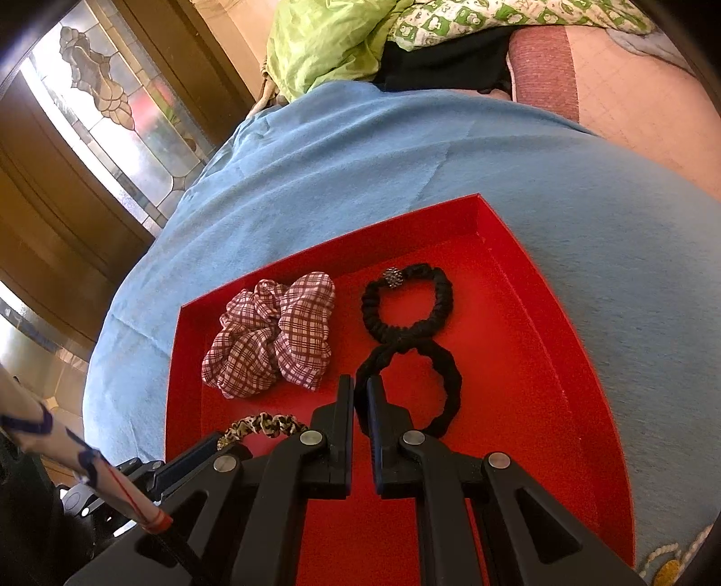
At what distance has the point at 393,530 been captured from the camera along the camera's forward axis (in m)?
0.106

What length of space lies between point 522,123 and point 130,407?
1.836 ft

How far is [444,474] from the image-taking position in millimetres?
62

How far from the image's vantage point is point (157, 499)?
9.1cm

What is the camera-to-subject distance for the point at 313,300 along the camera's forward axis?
0.152 metres

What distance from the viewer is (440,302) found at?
0.510 feet

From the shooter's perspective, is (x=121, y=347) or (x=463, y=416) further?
(x=121, y=347)

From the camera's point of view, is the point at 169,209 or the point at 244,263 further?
the point at 169,209

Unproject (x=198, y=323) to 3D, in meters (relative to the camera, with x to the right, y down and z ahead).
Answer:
(-0.127, 0.010, 0.199)

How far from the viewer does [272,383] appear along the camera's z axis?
166 mm

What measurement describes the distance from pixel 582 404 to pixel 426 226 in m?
0.142

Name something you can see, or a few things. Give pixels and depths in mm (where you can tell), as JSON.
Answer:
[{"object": "plaid scrunchie", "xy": [271, 334], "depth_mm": 157}, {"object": "plain black tie", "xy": [449, 383]}]

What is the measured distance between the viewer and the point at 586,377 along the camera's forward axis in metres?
0.089

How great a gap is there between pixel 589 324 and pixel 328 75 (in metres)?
0.511

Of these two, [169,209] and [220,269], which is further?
[169,209]

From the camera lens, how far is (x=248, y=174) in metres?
0.336

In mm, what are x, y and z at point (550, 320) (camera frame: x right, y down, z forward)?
(98, 5, 114)

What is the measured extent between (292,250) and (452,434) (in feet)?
0.628
